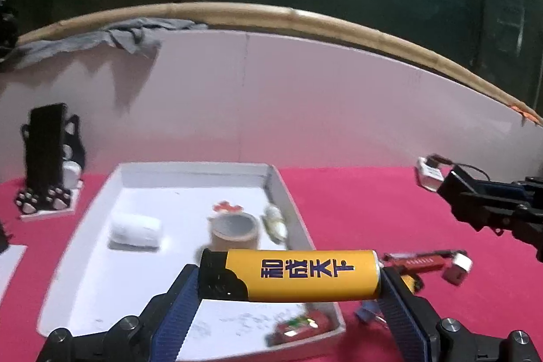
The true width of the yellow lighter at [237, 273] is 22 mm.
